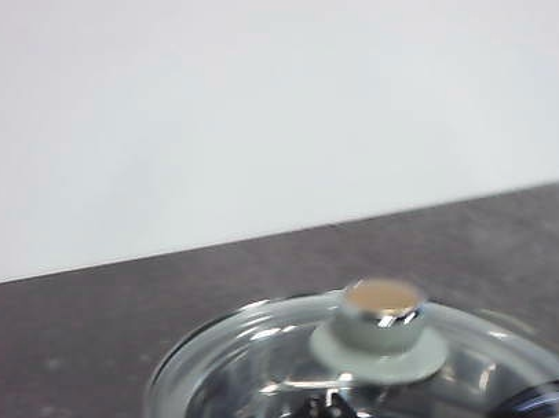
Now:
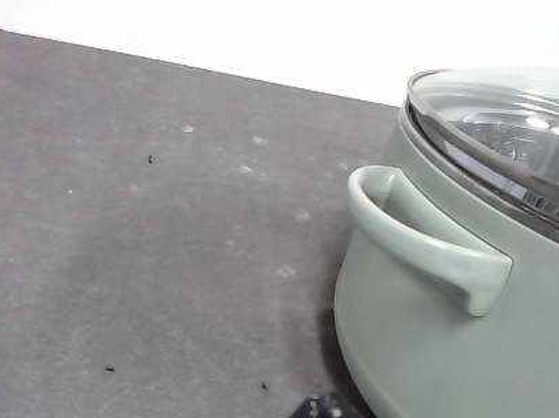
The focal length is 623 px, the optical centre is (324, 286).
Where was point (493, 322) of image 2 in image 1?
out of view
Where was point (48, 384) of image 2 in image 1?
out of view
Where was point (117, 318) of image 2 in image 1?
out of view
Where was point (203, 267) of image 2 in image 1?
out of view
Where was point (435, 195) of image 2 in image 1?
out of view
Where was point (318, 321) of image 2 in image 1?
out of view
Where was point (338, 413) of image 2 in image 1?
on the gripper
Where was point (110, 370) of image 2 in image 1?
out of view
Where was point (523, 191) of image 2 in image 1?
out of view
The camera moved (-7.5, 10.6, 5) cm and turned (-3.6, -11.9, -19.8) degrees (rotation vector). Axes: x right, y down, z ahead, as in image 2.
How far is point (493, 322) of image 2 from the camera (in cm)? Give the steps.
In image 1: out of view, so can't triangulate
Depth ≈ 23.1 cm
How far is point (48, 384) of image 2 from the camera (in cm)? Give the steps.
In image 1: out of view, so can't triangulate
Depth ≈ 27.9 cm
